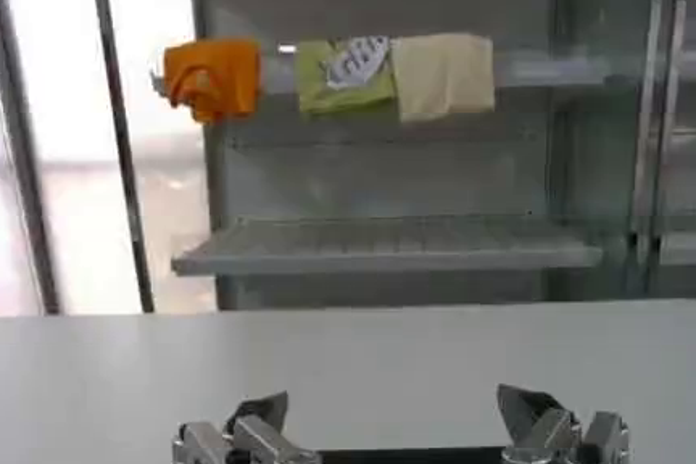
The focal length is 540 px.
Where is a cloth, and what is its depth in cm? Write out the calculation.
Pixel: (443, 63)
Opposite edges: (395, 81), (491, 72)
Apparent span = sqrt((491 - 395)**2 + (81 - 72)**2) = 96 px
Physical span ~ 18.3 cm
Depth = focal length * physical span / apparent span = 540 * 18.3 / 96 = 102.9 cm
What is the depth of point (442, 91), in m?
1.015
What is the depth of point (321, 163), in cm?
141.8
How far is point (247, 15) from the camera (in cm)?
135.2
